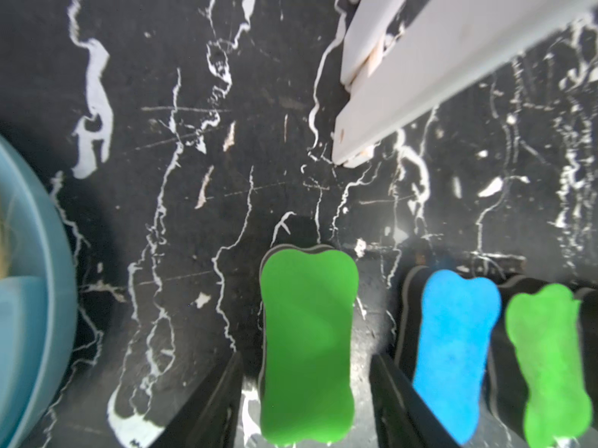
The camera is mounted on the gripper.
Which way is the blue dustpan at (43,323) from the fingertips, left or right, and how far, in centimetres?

Left: 9.3 cm

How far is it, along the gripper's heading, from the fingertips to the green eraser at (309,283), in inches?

0.6 in

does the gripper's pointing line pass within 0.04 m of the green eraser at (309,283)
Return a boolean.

True

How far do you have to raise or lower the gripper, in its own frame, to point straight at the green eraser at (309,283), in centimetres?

Up: 2.3 cm

